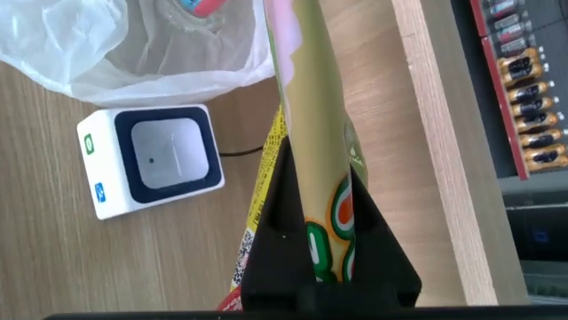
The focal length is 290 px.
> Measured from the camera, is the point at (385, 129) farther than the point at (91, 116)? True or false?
true
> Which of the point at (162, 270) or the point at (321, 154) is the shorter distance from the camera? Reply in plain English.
The closer one is the point at (321, 154).
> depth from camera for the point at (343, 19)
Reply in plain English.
Estimated at 49.1 cm.
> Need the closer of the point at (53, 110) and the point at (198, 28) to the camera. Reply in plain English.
That's the point at (53, 110).
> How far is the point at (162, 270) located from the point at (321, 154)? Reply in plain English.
31.3 cm
